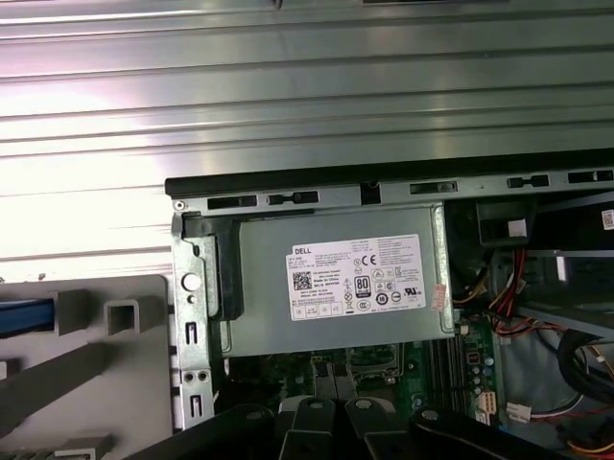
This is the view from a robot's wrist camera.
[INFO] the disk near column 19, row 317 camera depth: 288 mm.
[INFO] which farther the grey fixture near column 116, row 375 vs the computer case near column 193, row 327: The grey fixture.
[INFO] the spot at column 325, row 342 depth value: 215 mm.
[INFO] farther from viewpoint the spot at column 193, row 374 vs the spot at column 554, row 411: The spot at column 554, row 411.
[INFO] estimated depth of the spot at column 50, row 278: 369 mm.
